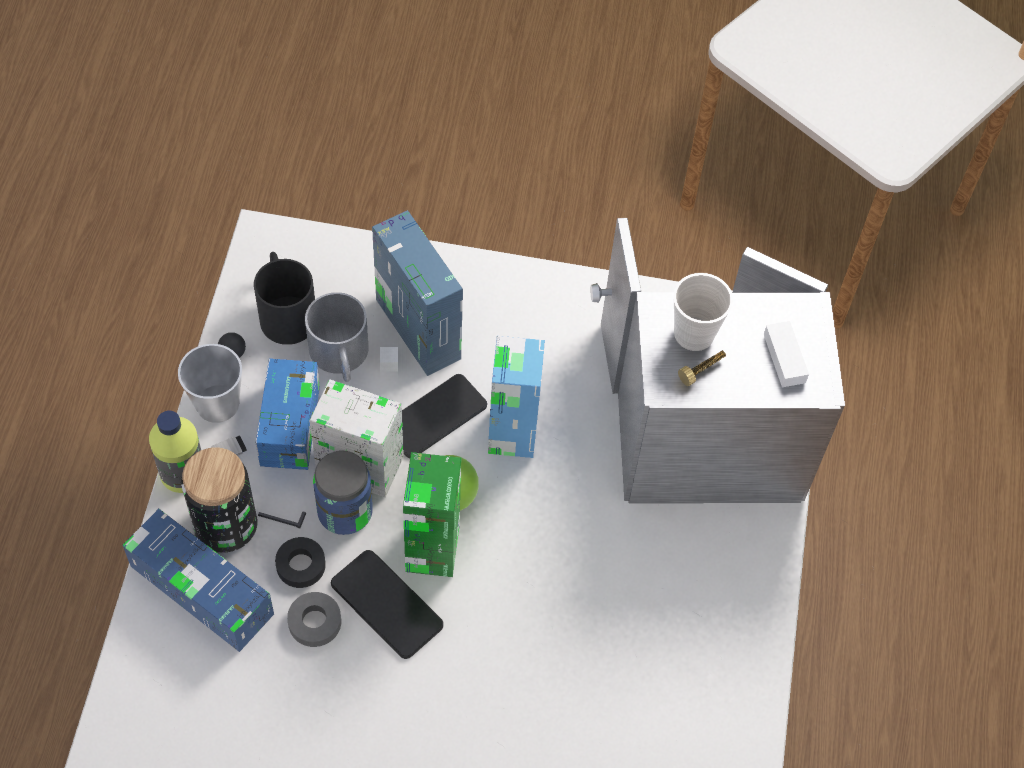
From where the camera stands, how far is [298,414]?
2317 mm

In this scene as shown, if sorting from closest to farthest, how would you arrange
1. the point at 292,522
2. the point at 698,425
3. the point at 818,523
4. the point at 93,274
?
the point at 698,425, the point at 292,522, the point at 818,523, the point at 93,274

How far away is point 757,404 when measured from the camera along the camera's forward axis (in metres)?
2.123

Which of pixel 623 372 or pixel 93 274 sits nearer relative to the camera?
pixel 623 372

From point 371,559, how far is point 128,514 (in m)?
0.841

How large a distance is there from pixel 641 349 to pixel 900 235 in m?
1.345

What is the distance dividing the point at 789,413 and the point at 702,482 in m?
0.209

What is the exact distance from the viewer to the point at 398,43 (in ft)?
11.594

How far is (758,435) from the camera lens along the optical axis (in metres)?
2.183

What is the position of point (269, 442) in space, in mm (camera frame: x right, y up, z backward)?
(-327, -79, -2294)

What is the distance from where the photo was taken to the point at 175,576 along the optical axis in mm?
2190

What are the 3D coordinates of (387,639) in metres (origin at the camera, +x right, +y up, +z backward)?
(-0.163, -0.334, -2.224)

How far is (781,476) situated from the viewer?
2.285 meters

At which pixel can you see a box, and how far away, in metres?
[418,292], 2.286 metres

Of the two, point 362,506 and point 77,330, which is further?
point 77,330

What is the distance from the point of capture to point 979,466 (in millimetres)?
3083

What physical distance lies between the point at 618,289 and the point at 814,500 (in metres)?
0.902

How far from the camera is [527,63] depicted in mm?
3520
